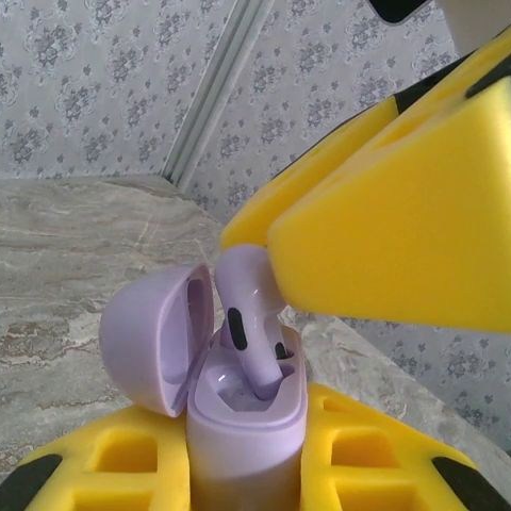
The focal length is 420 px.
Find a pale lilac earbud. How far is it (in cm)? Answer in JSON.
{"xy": [252, 302], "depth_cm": 7.5}
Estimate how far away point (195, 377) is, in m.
0.075
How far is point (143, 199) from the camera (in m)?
0.647
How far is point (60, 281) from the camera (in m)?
0.415
